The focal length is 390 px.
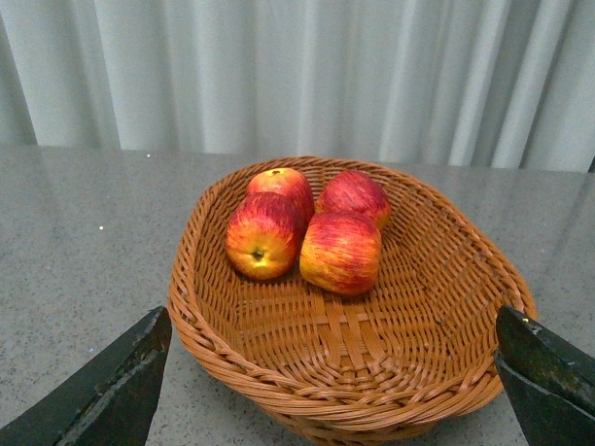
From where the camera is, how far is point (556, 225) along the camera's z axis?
483mm

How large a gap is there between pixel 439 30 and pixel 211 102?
37.4 cm

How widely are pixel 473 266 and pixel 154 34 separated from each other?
0.584m

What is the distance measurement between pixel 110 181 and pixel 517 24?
2.141 ft

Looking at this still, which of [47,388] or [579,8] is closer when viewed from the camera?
[47,388]

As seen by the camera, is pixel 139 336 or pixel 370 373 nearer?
pixel 139 336

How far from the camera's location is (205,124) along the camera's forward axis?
2.173 feet

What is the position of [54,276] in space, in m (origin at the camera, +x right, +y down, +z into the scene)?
(-0.225, 0.050, 0.353)

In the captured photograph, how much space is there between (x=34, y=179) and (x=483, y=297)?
601 millimetres

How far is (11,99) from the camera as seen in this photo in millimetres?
662

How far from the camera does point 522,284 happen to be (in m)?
0.252

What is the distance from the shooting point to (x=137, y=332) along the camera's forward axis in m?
0.084

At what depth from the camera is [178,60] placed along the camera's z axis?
63.6 cm

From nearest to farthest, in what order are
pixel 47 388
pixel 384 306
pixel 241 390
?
1. pixel 241 390
2. pixel 47 388
3. pixel 384 306

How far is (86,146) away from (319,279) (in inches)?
23.38

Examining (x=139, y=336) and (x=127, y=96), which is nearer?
(x=139, y=336)

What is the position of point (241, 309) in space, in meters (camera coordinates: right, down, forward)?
(-0.044, 0.069, 0.306)

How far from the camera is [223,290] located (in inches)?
11.97

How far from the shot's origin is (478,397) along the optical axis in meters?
0.175

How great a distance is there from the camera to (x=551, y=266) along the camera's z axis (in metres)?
0.403

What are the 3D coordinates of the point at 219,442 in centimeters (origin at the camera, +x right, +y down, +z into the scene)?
(-4.5, 12.7, 21.9)

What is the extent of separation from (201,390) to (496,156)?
0.634 meters

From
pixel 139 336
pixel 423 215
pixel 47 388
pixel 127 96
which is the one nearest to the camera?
pixel 139 336
